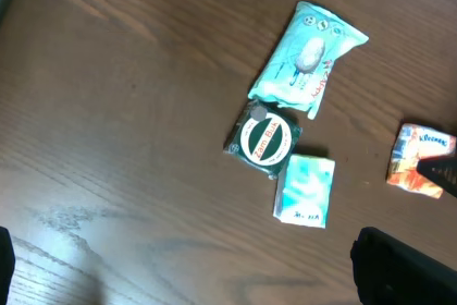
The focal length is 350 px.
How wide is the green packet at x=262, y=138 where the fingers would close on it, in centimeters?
6.7 cm
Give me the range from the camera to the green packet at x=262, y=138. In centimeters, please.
37.7 cm
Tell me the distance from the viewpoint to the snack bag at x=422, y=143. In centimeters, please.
40.6 cm
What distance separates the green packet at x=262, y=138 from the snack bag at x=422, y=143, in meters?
0.195 m
